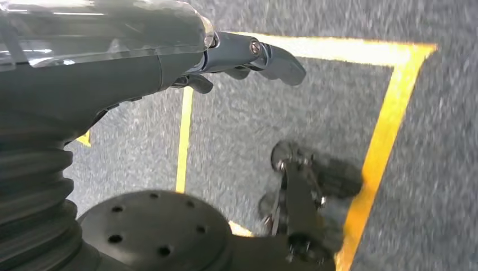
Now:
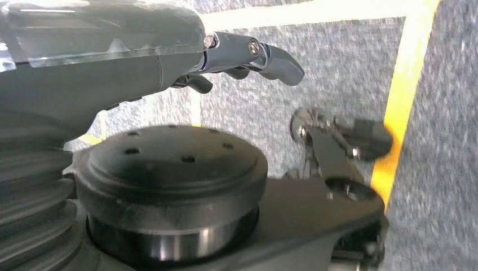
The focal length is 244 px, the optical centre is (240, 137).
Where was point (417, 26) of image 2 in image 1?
[403, 77]
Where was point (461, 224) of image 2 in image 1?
[424, 263]
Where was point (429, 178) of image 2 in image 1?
[401, 218]
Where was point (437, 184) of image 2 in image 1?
[407, 224]
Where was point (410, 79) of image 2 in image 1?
[392, 126]
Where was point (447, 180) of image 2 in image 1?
[416, 222]
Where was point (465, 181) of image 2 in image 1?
[432, 225]
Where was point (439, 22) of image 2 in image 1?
[423, 78]
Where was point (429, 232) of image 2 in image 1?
[396, 268]
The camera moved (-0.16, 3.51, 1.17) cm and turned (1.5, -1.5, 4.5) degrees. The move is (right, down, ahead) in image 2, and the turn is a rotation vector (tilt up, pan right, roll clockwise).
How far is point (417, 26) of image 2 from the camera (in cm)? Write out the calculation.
Match in image 1: (403, 77)
Lens distortion: small
Without the rotation = (403, 77) rotated by (-1.5, 1.5, -4.5) degrees = (406, 70)
Shift in y = 70 - 26 = 44 px
Pixels from centre = 70 - 137 = -67 px
Depth = (focal length × move down - pixels from centre × move ahead) / shift = (244 × 3.51 - (-67) × 1.17) / 44 = (856.44 - (-78.39)) / 44 = 934.83 / 44 = 21.2 cm
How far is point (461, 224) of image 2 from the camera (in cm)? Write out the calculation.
Match in image 1: (424, 263)
Lens distortion: small
Without the rotation = (424, 263) rotated by (-1.5, 1.5, -4.5) degrees = (447, 258)
Shift in y = 258 - 224 = 34 px
Pixels from centre = 258 - 137 = 121 px
Depth = (focal length × move down - pixels from centre × move ahead) / shift = (244 × 3.51 - 121 × 1.17) / 34 = (856.44 - 141.57) / 34 = 714.87 / 34 = 21.0 cm
